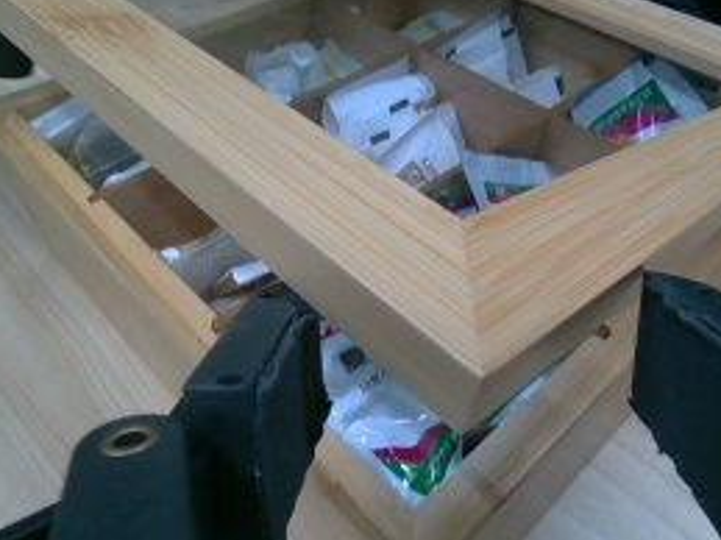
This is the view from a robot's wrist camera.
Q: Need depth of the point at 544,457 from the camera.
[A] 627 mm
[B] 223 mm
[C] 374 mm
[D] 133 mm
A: D
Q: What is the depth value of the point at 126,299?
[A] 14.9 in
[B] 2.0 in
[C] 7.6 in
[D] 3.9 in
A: C
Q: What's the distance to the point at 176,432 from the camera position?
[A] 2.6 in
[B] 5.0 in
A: A
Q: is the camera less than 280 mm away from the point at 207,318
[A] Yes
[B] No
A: A
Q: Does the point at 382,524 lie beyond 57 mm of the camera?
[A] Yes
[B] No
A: A
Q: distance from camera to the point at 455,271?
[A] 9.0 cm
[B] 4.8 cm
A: A
